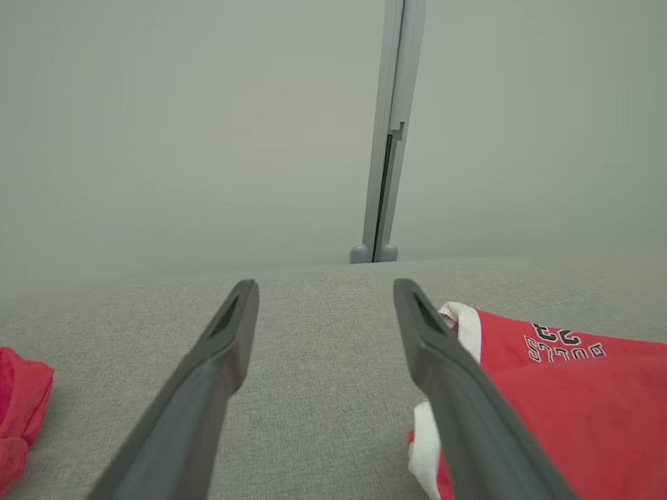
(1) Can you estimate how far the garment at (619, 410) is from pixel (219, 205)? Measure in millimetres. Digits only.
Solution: 662
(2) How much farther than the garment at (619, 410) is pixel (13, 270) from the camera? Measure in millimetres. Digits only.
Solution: 473
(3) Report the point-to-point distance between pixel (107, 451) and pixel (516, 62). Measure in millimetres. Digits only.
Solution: 838
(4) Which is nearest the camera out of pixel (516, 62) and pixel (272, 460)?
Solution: pixel (272, 460)
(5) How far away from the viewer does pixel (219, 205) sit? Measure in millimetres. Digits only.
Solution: 685
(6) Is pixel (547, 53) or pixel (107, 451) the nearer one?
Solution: pixel (107, 451)
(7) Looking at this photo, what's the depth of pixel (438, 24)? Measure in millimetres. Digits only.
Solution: 613
